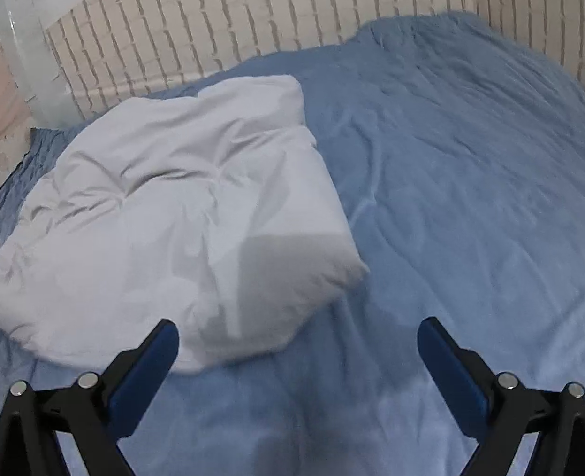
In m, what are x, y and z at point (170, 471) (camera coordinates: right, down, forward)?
(-0.090, 0.171, 0.147)

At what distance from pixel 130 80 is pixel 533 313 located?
1.46m

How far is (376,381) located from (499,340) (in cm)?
10.9

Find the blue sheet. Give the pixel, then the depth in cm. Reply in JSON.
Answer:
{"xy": [484, 208], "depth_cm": 27.1}

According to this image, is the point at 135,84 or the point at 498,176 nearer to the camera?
the point at 498,176

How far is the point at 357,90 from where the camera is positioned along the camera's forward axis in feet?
1.78

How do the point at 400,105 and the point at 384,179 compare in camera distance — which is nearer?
the point at 384,179

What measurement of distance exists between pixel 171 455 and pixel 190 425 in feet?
0.10

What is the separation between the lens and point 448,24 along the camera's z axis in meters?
0.67

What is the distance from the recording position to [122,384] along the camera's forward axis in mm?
65

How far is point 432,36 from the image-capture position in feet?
2.14

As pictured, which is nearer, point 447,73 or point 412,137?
point 412,137

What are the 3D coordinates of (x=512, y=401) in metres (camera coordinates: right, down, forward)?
(0.058, 0.043, 0.051)

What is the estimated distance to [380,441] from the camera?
0.482 feet

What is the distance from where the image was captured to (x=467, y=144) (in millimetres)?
353

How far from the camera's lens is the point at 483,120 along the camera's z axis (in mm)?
385

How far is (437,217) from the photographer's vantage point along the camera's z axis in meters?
0.28

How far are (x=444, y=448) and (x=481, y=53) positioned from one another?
2.716 ft
